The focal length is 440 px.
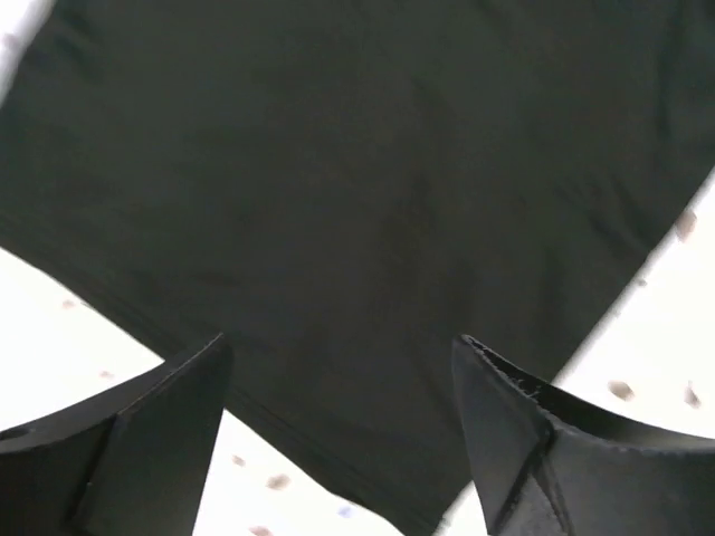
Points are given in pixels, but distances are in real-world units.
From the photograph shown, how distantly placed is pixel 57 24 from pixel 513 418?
0.378m

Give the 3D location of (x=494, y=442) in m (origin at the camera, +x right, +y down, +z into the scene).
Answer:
(0.031, 0.041, 0.104)

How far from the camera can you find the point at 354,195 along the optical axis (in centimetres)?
29.4

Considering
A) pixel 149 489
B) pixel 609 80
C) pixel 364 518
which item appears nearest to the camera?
pixel 149 489

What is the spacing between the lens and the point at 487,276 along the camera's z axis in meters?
0.294

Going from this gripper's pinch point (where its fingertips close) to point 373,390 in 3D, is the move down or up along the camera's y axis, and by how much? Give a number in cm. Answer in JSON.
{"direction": "down", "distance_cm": 5.9}

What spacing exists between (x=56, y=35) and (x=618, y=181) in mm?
394

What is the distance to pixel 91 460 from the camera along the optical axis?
7.0 centimetres

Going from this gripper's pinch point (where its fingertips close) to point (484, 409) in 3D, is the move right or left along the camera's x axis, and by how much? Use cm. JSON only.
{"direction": "right", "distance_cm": 3.9}

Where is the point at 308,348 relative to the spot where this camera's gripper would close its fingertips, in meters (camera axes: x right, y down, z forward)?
(-0.031, 0.030, 0.160)

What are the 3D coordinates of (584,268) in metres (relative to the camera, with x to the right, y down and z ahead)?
(0.147, -0.002, 0.289)

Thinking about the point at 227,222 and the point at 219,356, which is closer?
the point at 219,356

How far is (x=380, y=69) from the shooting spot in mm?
285

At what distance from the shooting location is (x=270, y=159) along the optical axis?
0.969 feet

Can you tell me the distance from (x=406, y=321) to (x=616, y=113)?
0.192 metres

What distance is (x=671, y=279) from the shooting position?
0.286 metres

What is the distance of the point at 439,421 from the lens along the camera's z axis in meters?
0.306

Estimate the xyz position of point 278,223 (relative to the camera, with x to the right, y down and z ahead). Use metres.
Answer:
(-0.059, -0.033, 0.300)

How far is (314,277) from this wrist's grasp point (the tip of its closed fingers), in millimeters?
158

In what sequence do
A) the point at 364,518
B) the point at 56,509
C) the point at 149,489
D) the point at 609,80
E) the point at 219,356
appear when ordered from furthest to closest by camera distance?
the point at 364,518
the point at 609,80
the point at 219,356
the point at 149,489
the point at 56,509

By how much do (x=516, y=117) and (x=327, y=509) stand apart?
30.7 centimetres

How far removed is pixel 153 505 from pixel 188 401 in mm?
25

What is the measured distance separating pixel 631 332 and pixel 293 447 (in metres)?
0.250

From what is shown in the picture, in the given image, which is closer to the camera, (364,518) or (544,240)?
(544,240)

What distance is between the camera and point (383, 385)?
30.7 cm

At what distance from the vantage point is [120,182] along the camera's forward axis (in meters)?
0.303

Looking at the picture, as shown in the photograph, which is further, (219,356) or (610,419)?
(219,356)
